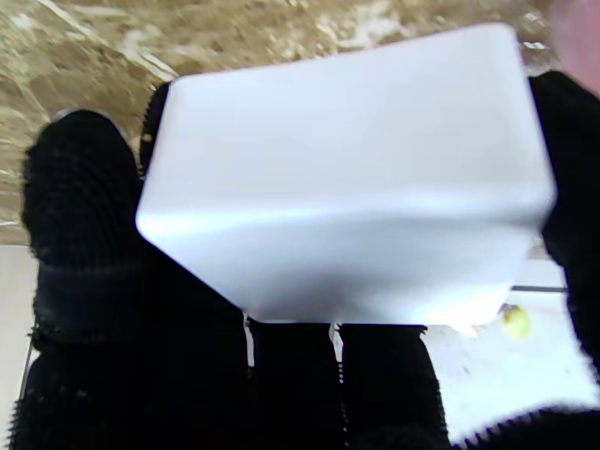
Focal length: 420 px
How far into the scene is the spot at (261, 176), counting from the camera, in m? 0.072 metres
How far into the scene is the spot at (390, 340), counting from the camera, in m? 0.121 metres
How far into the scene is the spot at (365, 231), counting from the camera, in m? 0.072 metres
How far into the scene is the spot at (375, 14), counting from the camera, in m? 0.174 metres
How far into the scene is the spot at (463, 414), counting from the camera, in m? 0.556 metres
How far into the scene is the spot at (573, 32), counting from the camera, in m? 0.162 metres
